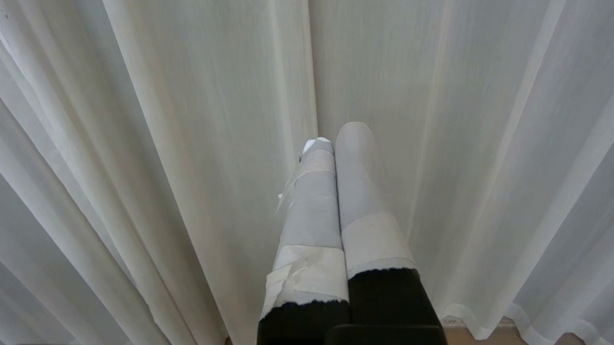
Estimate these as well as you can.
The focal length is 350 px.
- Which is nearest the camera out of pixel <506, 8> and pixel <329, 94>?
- pixel <506, 8>
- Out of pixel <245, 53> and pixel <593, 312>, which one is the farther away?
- pixel <593, 312>
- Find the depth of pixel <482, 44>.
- 43.4 cm
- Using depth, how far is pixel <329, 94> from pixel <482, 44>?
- 20.6 cm
